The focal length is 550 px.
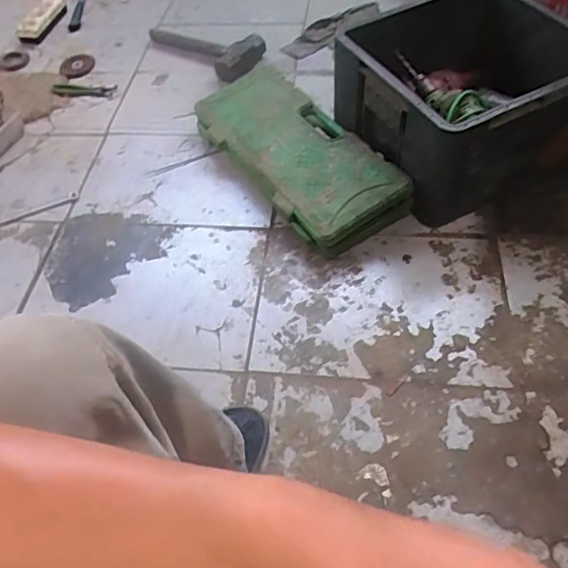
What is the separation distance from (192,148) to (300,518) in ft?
3.436

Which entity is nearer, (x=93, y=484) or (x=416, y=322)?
(x=93, y=484)

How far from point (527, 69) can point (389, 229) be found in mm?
444

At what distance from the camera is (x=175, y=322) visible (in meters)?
0.900

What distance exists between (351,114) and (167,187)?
15.55 inches

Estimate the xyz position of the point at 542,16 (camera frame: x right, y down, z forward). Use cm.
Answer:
(48.0, -49.6, 101.2)

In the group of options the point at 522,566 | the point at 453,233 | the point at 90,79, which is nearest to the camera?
the point at 522,566

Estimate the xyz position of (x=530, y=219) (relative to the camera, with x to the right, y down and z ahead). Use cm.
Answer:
(43.1, -11.3, 95.2)

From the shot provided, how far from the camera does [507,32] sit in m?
1.028

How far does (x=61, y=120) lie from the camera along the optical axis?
4.086 ft

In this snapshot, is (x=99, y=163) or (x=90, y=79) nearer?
(x=99, y=163)

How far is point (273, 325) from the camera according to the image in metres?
0.882

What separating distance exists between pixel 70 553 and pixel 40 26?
1.508m

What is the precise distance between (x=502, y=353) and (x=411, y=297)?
162 millimetres

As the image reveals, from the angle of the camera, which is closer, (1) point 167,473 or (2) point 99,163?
(1) point 167,473

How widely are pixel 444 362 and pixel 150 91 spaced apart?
0.922m

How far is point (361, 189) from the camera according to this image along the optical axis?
3.079 feet

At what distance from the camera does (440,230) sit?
97.0 centimetres

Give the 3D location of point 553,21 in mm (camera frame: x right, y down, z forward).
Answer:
(503, -491, 1018)

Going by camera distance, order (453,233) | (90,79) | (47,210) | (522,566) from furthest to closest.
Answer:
(90,79)
(47,210)
(453,233)
(522,566)

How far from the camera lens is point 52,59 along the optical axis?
4.442 feet

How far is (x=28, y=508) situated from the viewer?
20.0 centimetres

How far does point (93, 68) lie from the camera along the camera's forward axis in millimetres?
1391
